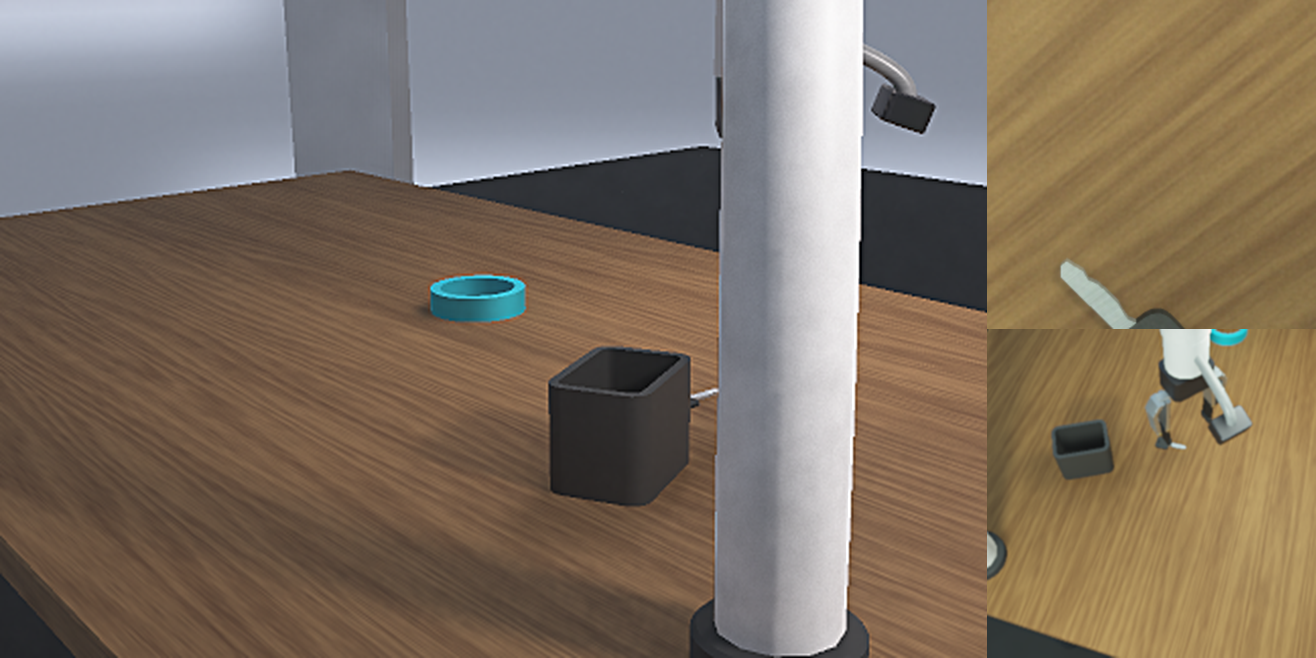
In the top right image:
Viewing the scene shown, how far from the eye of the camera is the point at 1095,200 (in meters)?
0.240

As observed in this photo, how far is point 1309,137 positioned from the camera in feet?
0.769

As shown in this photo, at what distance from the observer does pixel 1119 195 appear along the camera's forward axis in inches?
9.42

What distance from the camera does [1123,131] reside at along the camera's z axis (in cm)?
23.1

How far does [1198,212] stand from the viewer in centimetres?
24.3

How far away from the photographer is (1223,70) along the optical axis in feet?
0.737
